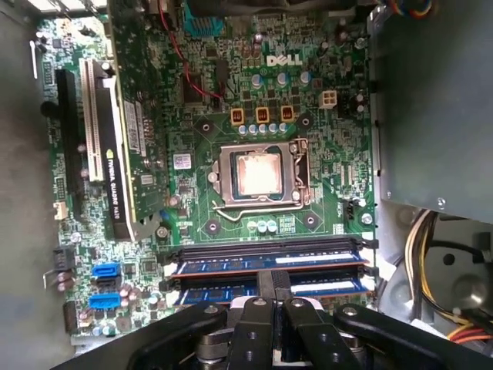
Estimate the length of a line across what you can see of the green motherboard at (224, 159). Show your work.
Actual span: about 24.3 cm
Endpoints: (53, 172), (371, 148)
Apparent span = sqrt((371 - 53)^2 + (172 - 148)^2) = 319 px
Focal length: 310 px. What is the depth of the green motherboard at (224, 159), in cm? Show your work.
Distance = focal length * actual span / apparent span = 310 * 24.3 / 319 = 23.6 cm
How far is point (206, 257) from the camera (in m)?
0.230
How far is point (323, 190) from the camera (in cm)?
23.3
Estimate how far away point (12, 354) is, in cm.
18.6
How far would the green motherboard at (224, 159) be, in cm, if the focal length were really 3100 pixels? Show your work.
Distance = focal length * actual span / apparent span = 3100 * 24.3 / 319 = 236.1 cm
